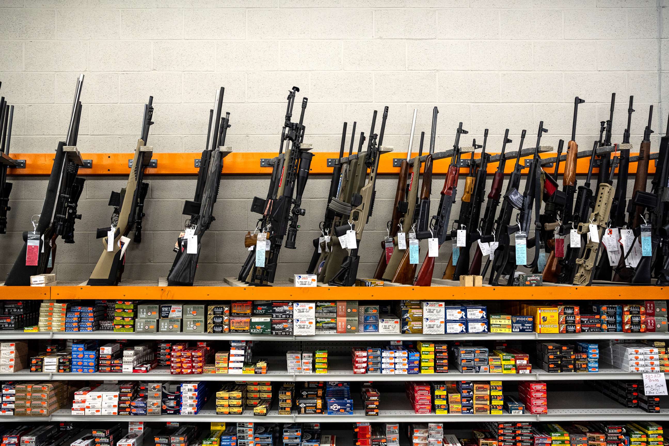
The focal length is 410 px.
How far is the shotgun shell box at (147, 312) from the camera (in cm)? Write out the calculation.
Endpoints: (137, 311), (159, 311)
Physical size ≈ 15.7 cm
Size in pixels = 159 - 137 = 22 px
Distance from the camera = focal length * physical size / size in pixels = 410 * 15.7 / 22 = 292.6 cm
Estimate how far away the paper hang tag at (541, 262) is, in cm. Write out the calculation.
Endpoints: (544, 249), (540, 272)
Physical size ≈ 18.5 cm
Size in pixels = sqrt((544 - 540)^2 + (272 - 249)^2) = 23 px
Distance from the camera = focal length * physical size / size in pixels = 410 * 18.5 / 23 = 329.8 cm
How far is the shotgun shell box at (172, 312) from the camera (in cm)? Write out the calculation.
Endpoints: (160, 311), (182, 311)
Physical size ≈ 16.1 cm
Size in pixels = 182 - 160 = 22 px
Distance from the camera = focal length * physical size / size in pixels = 410 * 16.1 / 22 = 300.0 cm
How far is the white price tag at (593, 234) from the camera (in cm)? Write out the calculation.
Endpoints: (592, 223), (594, 242)
Physical size ≈ 14.3 cm
Size in pixels = sqrt((594 - 592)^2 + (242 - 223)^2) = 19 px
Distance from the camera = focal length * physical size / size in pixels = 410 * 14.3 / 19 = 308.6 cm
